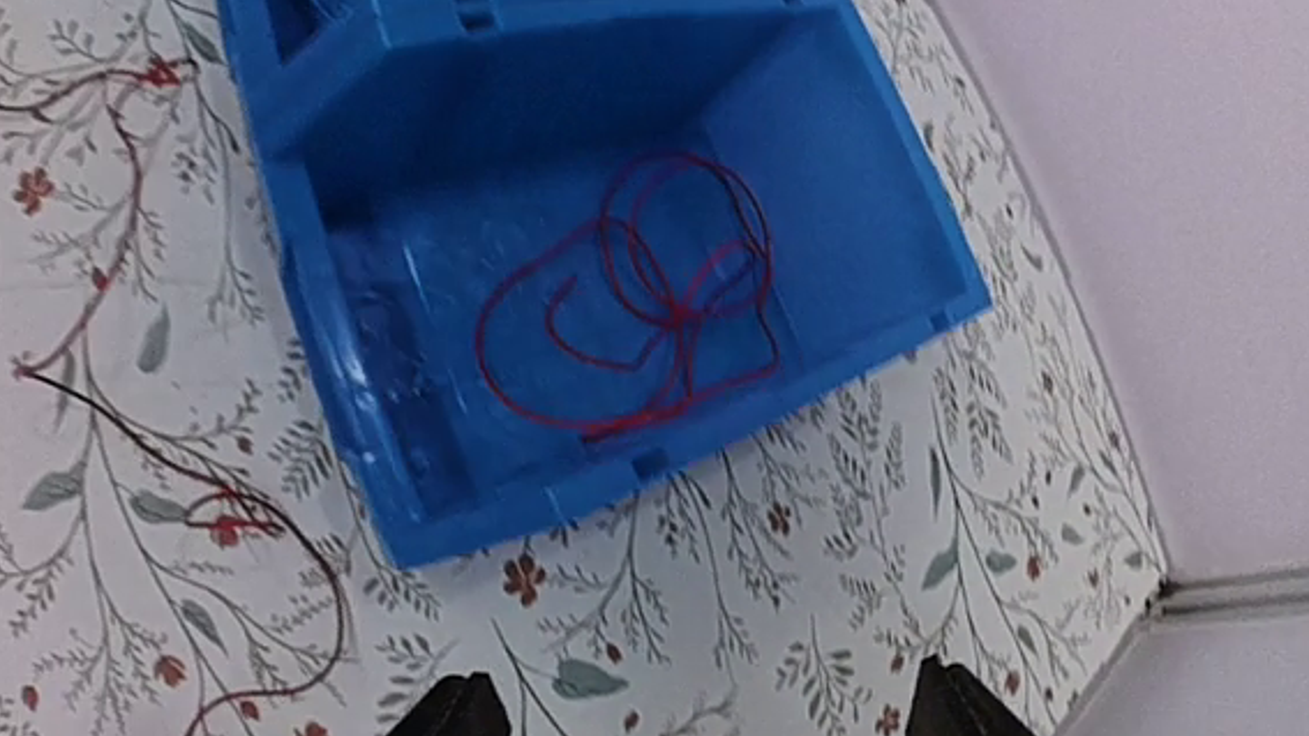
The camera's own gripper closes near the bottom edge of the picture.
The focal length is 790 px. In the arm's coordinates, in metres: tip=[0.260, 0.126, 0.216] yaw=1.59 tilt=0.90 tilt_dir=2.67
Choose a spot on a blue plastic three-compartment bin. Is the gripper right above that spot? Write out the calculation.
Blue plastic three-compartment bin: pixel (453, 72)
Spot straight below the gripper: (414, 610)
Gap right in the image ≈ -0.017 m (measured in the arm's xy plane; from this camera angle, the point appears right of the landing spot)
Gap up in the image ≈ 0.167 m
Image right, in the arm's axes = (cos(yaw), sin(yaw)) = (cos(1.59), sin(1.59)) = (-0.019, 1.000)
Image up, in the arm's axes = (-sin(yaw), cos(yaw)) = (-1.000, -0.019)
Move = gap right · image right + gap up · image up = -0.017 · (-0.019, 1.000) + 0.167 · (-1.000, -0.019) = (-0.167, -0.020) m
New position = tip + move = (0.260, 0.126) + (-0.167, -0.020) = (0.093, 0.106) m
Length of the move = √((-0.167)² + (-0.020)²) = 0.168 m
Lined up (within 0.02 m)? 0.168 ≥ 0.02, so no
